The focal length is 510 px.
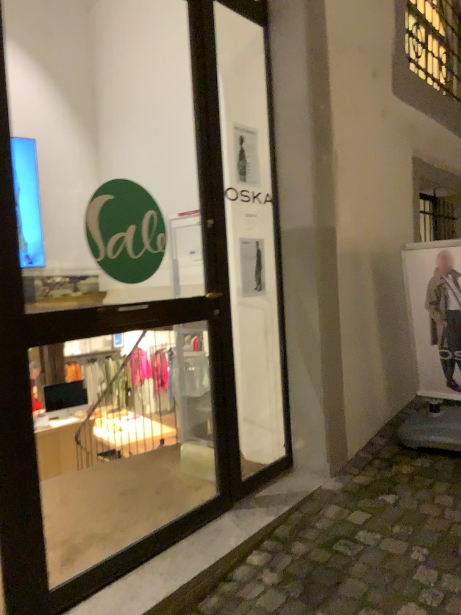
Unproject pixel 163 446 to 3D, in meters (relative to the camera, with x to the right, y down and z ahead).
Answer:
(-0.43, 0.94, 3.31)

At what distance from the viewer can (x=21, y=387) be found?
1.61 meters

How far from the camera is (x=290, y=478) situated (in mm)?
2646

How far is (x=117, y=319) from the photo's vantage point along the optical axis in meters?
1.92

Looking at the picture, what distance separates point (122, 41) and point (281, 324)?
10.2ft

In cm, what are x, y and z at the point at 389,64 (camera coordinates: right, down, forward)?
(104, -154, 337)

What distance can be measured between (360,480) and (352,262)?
1180mm

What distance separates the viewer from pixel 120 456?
318 cm

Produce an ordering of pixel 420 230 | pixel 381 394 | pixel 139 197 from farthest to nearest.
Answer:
pixel 420 230 → pixel 381 394 → pixel 139 197

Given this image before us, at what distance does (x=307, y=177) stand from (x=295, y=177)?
0.07 meters

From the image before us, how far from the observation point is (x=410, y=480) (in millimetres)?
2516

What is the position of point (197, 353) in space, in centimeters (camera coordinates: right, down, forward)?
(-21, 34, 336)

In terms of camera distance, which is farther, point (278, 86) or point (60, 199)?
point (60, 199)

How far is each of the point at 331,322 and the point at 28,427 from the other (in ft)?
5.39

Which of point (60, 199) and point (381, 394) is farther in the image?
point (60, 199)

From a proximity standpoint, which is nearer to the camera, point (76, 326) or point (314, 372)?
point (76, 326)

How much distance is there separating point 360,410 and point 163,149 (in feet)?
8.08

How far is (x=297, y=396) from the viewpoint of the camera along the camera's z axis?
2.74 meters

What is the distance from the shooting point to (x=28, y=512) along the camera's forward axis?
163cm

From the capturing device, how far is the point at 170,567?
1902 millimetres

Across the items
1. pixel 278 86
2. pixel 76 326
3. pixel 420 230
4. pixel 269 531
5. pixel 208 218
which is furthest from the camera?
pixel 420 230

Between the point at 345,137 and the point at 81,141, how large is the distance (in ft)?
9.29

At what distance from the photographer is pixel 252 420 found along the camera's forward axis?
298cm
